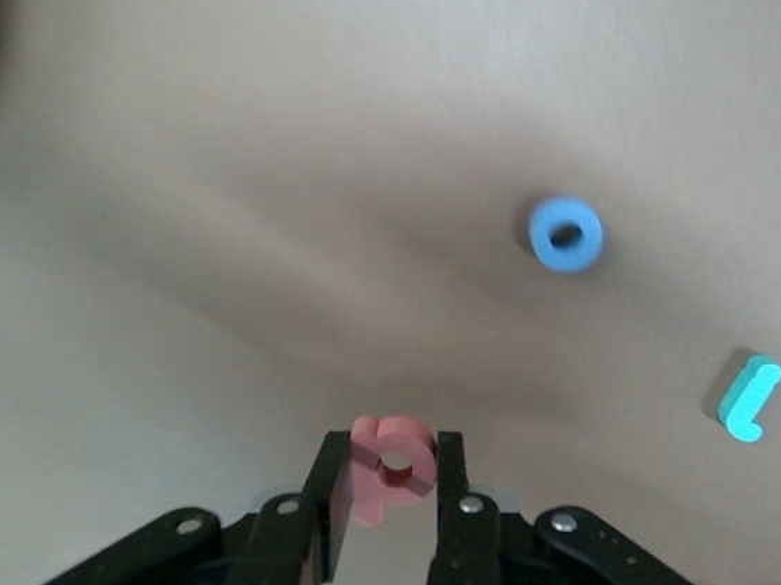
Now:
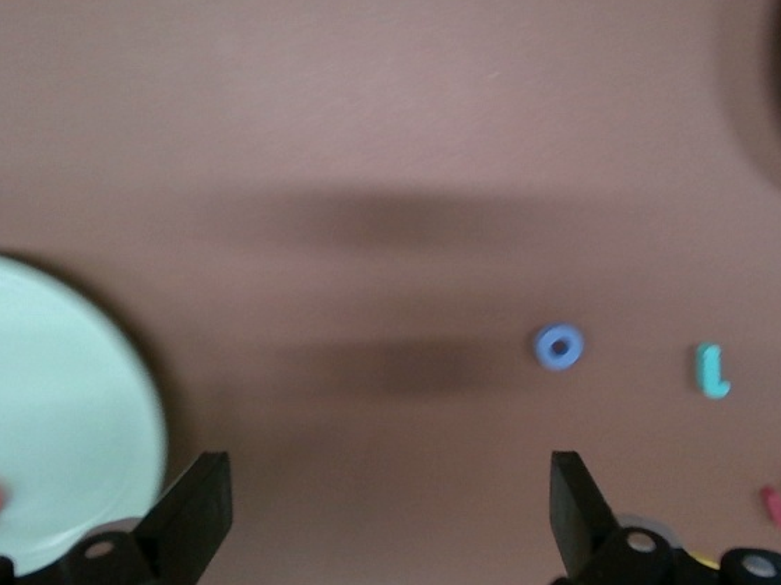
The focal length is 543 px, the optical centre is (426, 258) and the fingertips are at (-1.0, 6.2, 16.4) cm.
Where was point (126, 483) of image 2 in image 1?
out of view
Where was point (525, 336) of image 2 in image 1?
[531, 194]
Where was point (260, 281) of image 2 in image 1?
out of view
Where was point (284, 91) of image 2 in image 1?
out of view
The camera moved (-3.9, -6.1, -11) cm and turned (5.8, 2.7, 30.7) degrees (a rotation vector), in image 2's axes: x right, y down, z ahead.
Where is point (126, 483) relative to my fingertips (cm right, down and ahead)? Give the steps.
Match in image 1: out of view, so can't triangulate
Depth by eye ≈ 29.2 cm
Right of the camera ≈ -16.3 cm
Down from the camera ≈ 12.3 cm
From the fingertips = (right, down, depth) − fingertips = (-16.3, 12.3, 29.2) − (-1.0, 6.2, 16.4) = (-15.3, 6.1, 12.8) cm
If I closed now, would that point be between the fingertips? no
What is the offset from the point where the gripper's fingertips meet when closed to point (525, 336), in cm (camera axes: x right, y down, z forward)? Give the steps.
Match in image 1: (531, 194)
Lens distortion: small
With the camera's turn undone = (531, 194) rotated by (-5.8, -2.7, -30.7) degrees = (473, 210)
Parallax in y = 210 − 336 = -126 px
Pixels from centre = 210 − 258 = -48 px
Depth = (focal length × move down − pixels from centre × move ahead) / parallax = (543 × (-6.1) − (-48) × (-11)) / (-126) = (-3312.3 − 528) / (-126) = -3840.3 / (-126) = 30.5 cm
Right of the camera = (x − centre x) × depth / focal length = (525 − 426) × 30.5 / 543 = 5.6 cm
Down from the camera = (y − centre y) × depth / focal length = (336 − 258) × 30.5 / 543 = 4.4 cm
From the fingertips = (right, down, depth) − fingertips = (5.6, 4.4, 30.5) − (-1.0, 6.2, 16.4) = (6.6, -1.8, 14.1) cm
If I closed now, would that point be between the fingertips? no
